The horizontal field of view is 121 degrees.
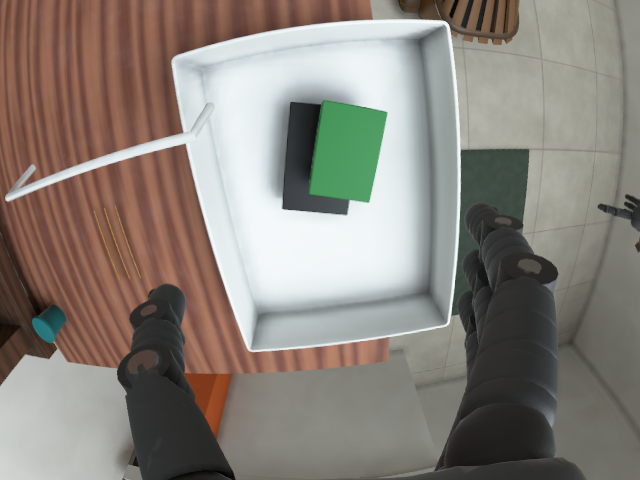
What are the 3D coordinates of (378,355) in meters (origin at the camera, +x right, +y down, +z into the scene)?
(0.135, 0.267, 0.660)

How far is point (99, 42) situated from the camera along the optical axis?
0.365 meters

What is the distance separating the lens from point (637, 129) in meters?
0.971

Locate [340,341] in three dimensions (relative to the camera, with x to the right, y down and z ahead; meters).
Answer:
(0.035, 0.172, 0.496)

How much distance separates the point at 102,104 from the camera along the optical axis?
16.34 inches

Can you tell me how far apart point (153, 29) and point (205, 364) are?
0.722 metres

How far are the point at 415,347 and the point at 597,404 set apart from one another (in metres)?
1.447

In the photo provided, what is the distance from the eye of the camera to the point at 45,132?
1.381 ft

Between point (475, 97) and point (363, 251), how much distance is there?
1.023m

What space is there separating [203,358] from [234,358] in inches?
3.18

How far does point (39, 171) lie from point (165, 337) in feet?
2.259

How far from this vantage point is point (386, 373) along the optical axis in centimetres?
149.7

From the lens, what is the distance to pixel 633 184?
109.4 cm

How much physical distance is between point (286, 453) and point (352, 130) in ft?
4.407

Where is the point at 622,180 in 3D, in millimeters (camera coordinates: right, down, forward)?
(1865, -367, 1183)

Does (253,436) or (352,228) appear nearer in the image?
(352,228)

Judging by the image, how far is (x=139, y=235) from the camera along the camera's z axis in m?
0.523

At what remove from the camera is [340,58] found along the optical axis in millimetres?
405

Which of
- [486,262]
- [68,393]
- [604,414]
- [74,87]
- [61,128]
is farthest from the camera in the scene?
[604,414]

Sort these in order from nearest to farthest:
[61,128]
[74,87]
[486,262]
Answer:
[486,262] → [74,87] → [61,128]

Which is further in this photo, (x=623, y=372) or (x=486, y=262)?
(x=623, y=372)

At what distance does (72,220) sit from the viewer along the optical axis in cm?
50.4

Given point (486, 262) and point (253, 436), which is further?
point (253, 436)
